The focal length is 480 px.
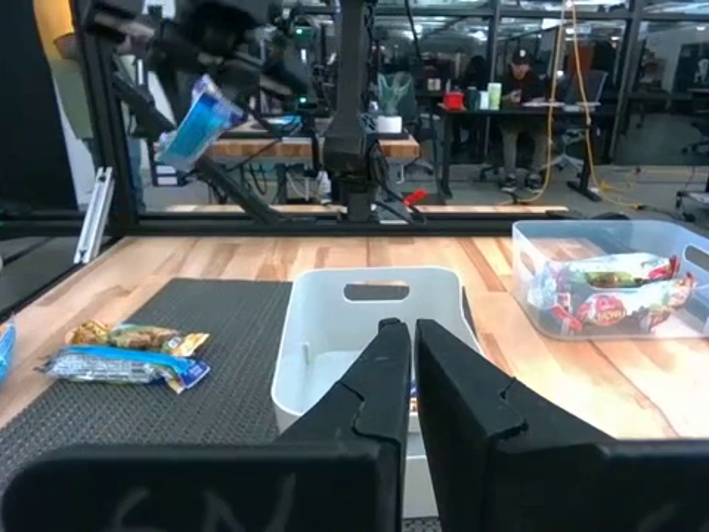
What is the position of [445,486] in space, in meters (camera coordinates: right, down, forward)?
(0.016, 0.038, 0.082)

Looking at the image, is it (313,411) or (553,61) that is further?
(553,61)

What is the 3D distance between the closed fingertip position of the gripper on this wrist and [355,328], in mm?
331

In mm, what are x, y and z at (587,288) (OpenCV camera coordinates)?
(215, 21, 435)

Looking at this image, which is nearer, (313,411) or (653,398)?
(313,411)

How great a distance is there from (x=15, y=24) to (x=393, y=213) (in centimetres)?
247.8

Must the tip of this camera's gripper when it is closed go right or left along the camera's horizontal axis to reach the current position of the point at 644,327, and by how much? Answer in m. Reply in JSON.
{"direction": "right", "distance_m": 0.267}

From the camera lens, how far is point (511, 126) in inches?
146.84

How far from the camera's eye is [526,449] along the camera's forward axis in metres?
0.055

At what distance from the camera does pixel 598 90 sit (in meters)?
3.536

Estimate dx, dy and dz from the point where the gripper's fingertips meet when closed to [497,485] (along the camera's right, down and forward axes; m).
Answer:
(0.002, 0.009, -0.049)

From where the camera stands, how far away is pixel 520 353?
43.9 cm

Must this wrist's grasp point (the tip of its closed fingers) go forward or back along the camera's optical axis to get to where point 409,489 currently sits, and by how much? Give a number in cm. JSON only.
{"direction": "forward", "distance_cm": 15.5}

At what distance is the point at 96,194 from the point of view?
2.358 feet

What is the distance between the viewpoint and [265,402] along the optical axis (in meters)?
0.377

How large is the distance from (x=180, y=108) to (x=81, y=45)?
1.276ft

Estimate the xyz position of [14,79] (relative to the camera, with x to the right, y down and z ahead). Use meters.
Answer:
(-1.648, -0.907, 2.390)

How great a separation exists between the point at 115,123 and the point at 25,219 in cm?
29.7

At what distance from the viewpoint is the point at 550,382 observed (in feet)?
1.302

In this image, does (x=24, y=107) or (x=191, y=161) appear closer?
(x=191, y=161)

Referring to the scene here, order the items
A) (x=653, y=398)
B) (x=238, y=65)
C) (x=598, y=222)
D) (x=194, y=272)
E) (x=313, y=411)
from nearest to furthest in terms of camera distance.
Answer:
1. (x=313, y=411)
2. (x=653, y=398)
3. (x=238, y=65)
4. (x=598, y=222)
5. (x=194, y=272)

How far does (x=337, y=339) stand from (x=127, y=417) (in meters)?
0.177

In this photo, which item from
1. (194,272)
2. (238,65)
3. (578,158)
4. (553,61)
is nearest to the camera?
(238,65)

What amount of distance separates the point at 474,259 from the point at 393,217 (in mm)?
178

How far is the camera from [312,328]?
0.425 meters

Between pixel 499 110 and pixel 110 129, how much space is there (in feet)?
10.259

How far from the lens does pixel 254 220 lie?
802mm
